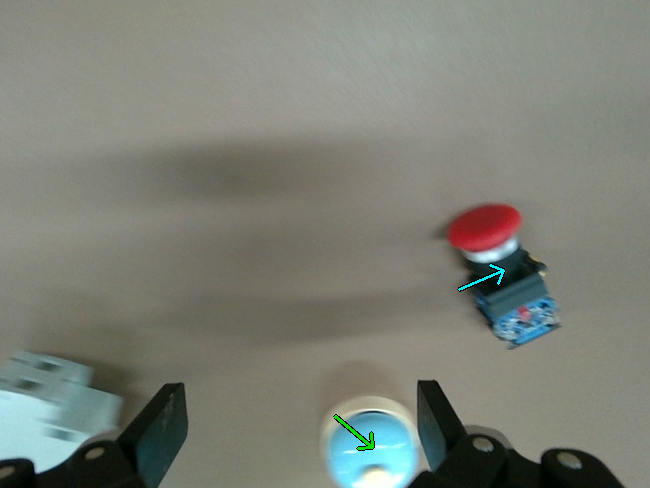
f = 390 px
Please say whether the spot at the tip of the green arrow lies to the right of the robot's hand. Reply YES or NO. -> YES
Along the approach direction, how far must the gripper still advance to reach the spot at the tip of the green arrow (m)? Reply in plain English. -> 0.068 m from the fingertips.
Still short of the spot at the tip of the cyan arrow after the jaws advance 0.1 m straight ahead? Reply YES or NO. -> NO
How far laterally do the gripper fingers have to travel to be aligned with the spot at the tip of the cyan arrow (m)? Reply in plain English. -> 0.105 m right, roughly.
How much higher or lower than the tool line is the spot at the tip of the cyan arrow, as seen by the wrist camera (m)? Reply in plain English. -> Approximately 0.041 m up.
